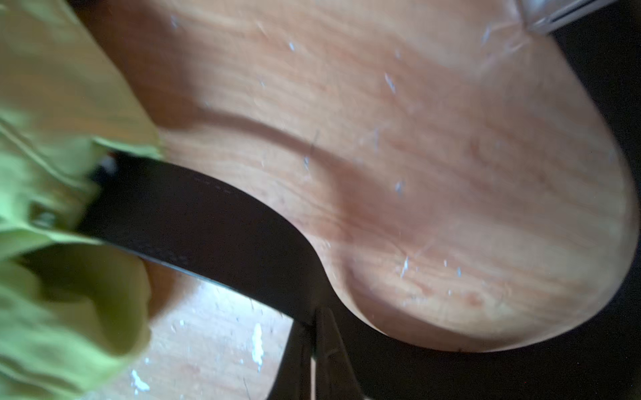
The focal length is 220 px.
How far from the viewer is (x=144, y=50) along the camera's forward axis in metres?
0.112

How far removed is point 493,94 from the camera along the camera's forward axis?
109 millimetres

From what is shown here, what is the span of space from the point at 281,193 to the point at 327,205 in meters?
0.026

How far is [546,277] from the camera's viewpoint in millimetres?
127

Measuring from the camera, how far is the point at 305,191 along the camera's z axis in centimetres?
12.3

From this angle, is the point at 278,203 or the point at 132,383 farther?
the point at 132,383

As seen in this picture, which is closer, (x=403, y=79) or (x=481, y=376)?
(x=403, y=79)

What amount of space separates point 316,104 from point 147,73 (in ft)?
0.286

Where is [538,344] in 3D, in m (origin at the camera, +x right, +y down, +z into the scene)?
(0.136, 0.083, 0.135)

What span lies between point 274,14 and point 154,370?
21.6cm

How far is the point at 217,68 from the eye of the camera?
11.2 centimetres

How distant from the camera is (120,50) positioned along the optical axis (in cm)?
11.2

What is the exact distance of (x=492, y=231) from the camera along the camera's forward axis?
123mm

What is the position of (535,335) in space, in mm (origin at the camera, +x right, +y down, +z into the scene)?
(133, 78, 135)

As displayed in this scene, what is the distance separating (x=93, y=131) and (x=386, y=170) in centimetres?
12.1

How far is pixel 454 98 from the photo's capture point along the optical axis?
0.361 feet

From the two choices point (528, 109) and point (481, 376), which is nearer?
point (528, 109)
